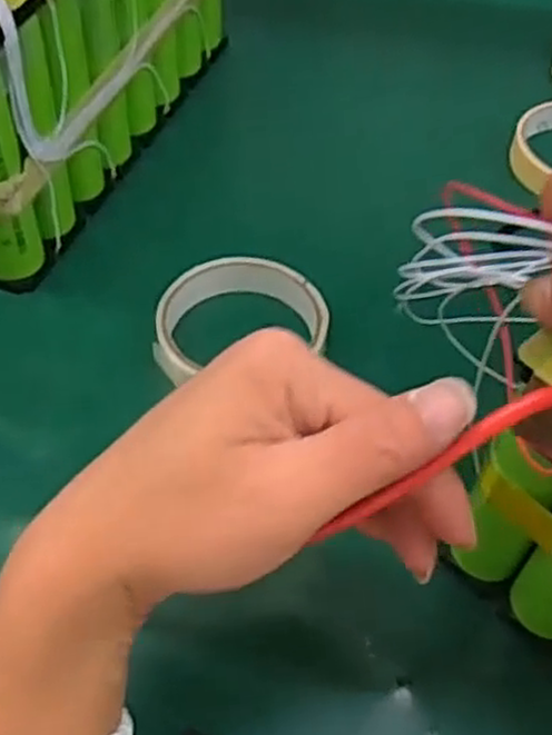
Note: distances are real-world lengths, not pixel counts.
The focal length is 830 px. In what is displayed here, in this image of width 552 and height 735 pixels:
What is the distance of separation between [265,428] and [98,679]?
0.090 metres

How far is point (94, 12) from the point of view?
439 mm

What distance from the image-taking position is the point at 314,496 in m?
0.216

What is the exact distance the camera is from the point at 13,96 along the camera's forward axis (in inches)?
15.48

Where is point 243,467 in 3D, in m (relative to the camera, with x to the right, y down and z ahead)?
(-0.009, 0.027, 0.218)

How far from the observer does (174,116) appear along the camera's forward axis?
557 millimetres

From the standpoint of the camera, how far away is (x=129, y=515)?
0.225m

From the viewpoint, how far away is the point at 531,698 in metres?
0.334

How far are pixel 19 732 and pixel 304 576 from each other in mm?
161

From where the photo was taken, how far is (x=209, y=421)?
0.228 meters

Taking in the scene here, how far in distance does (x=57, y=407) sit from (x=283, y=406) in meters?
0.222

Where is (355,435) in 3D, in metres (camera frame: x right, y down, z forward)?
(0.021, 0.019, 0.218)

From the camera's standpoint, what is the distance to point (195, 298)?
44.1 centimetres

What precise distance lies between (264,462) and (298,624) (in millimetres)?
170

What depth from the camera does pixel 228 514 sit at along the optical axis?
8.54 inches

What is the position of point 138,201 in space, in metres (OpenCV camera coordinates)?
(-0.083, -0.098, 0.515)
